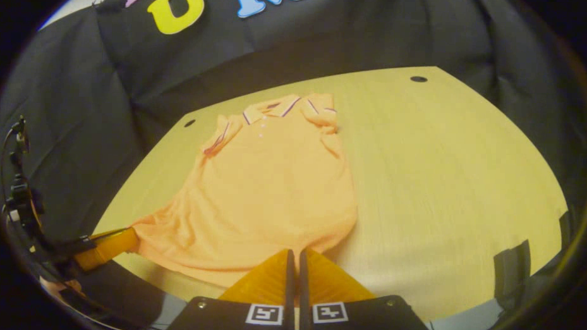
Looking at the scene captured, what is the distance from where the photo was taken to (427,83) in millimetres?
446

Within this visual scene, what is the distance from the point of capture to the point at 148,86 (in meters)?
0.756

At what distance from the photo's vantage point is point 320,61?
2.059 feet

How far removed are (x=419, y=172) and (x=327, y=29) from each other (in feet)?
1.979

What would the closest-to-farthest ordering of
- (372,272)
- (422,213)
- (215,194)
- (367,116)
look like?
1. (372,272)
2. (422,213)
3. (215,194)
4. (367,116)

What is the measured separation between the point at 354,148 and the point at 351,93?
265mm

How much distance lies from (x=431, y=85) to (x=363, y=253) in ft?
1.766

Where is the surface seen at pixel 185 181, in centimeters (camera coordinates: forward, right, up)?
(39.1, -23.3, -4.1)

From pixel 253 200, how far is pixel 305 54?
0.601m

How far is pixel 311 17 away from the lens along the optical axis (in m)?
0.504

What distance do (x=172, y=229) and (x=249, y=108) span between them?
1.511 ft

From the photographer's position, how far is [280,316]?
0.199ft

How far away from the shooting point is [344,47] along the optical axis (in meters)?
0.573

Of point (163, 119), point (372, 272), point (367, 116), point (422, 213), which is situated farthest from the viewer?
point (163, 119)

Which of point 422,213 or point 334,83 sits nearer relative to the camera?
point 422,213

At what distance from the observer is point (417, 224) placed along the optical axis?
0.675 ft

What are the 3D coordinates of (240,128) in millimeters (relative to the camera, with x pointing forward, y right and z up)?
(522, -143, 113)

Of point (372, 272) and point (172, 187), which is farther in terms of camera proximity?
point (172, 187)

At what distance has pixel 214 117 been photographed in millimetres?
675

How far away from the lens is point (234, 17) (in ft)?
1.720

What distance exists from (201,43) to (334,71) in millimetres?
547

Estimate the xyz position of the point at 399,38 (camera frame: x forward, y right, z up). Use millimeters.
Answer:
(494, 365, 495)

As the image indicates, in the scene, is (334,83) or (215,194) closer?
(215,194)
